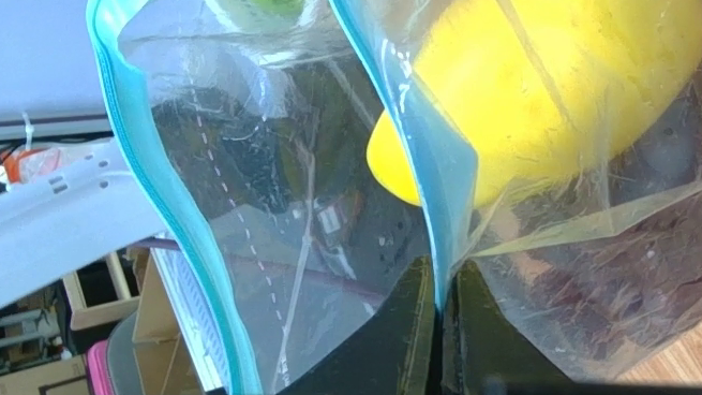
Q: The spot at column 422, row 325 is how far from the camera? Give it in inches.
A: roughly 4.0 inches
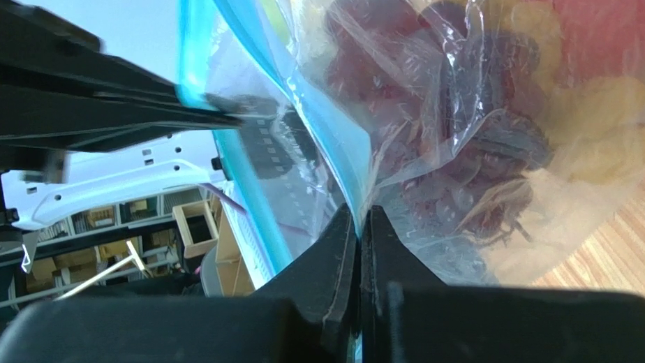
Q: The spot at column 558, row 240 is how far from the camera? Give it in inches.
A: roughly 11.4 inches
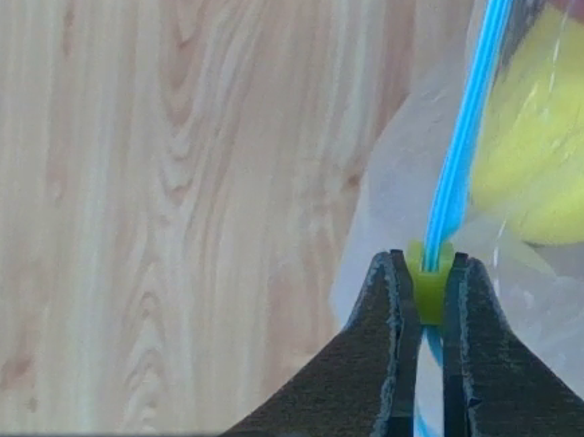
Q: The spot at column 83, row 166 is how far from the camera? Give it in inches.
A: roughly 18.4 inches
